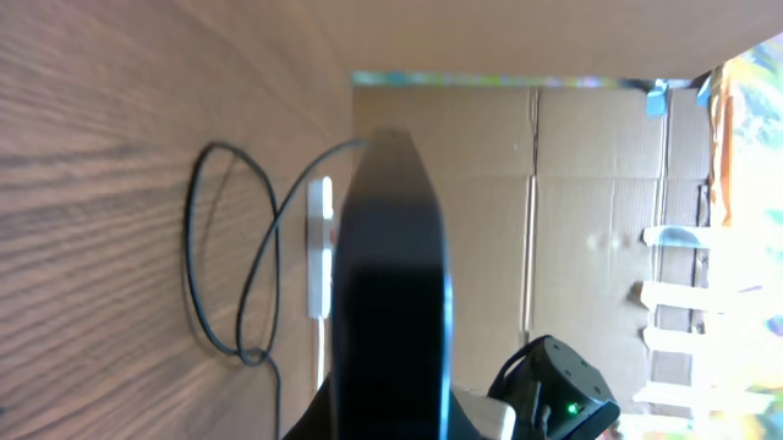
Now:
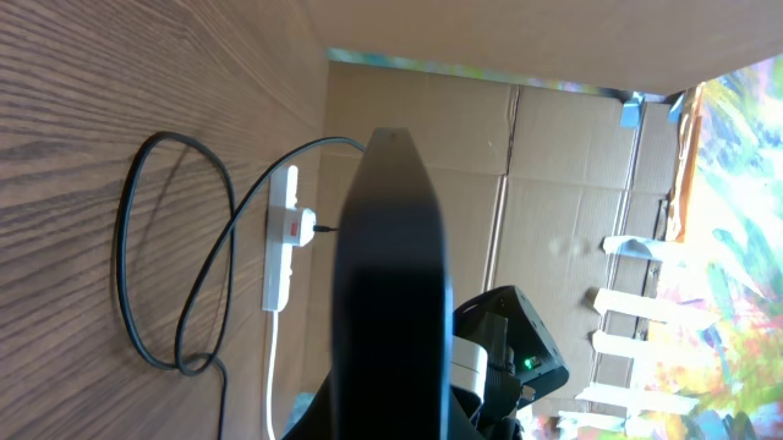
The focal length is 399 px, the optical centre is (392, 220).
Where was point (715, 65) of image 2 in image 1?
[736, 41]
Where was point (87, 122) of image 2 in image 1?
[160, 131]
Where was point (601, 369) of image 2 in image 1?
[657, 368]
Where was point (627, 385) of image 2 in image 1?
[688, 383]
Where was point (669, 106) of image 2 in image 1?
[696, 91]
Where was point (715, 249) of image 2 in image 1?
[768, 232]
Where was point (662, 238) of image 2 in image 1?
[707, 224]
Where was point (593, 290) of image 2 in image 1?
[638, 284]
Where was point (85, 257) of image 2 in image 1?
[162, 244]
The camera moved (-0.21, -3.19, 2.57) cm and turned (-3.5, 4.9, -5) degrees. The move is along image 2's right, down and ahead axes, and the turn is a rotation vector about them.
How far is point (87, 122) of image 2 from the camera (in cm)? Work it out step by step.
Match in image 1: (160, 131)
Lens distortion: small
With the camera's turn undone = (160, 131) rotated by (3.5, -4.9, 5) degrees = (118, 76)
Shift in y = 76 - 122 = -46 px
Pixels from centre = 76 - 220 = -144 px
Depth = (focal length * move down - pixels from centre * move ahead) / shift = (399 * (-3.19) - (-144) * 2.57) / (-46) = (-1272.81 - (-370.08)) / (-46) = -902.73 / (-46) = 19.6 cm
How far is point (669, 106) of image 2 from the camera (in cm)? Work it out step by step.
Match in image 1: (696, 91)
Lens distortion: small
With the camera's turn undone = (696, 91) rotated by (3.5, -4.9, 5) degrees = (661, 97)
Shift in y = 97 - 106 = -9 px, too small to triangulate
Depth ≈ 95.8 cm
